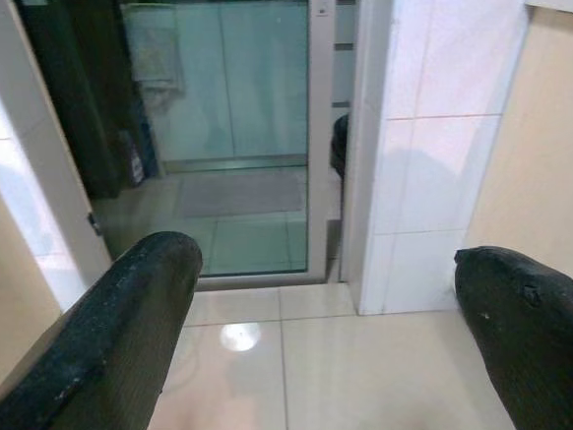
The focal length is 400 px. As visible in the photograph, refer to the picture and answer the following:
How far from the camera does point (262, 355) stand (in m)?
0.936

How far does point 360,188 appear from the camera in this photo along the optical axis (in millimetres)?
831

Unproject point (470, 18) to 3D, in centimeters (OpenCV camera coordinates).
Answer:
(27.3, -29.2, 58.2)

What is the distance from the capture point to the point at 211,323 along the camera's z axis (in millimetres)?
1015

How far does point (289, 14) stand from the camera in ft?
2.579

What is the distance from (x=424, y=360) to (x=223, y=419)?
0.461m

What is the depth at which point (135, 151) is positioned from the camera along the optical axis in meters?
0.980

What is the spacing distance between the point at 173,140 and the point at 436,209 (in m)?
0.618

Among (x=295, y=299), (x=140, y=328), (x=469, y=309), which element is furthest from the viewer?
(x=295, y=299)

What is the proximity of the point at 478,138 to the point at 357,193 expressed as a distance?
0.854 ft

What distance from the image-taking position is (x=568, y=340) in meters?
0.063

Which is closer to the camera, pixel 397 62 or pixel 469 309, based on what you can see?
pixel 469 309

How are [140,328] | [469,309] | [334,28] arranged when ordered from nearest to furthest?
[140,328] < [469,309] < [334,28]

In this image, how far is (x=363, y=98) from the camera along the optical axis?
0.754 m

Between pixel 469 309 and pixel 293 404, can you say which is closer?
pixel 469 309

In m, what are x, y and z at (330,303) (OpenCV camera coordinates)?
(0.116, 0.233, 1.042)

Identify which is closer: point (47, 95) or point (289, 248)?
point (47, 95)

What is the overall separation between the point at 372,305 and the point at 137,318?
3.101 feet

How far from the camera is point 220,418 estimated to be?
2.730ft

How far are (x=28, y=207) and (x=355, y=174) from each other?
2.215 ft

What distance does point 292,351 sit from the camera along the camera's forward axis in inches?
36.91

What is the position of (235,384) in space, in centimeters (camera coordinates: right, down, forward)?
(-11.2, 37.7, 88.7)

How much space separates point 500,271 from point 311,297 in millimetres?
1001
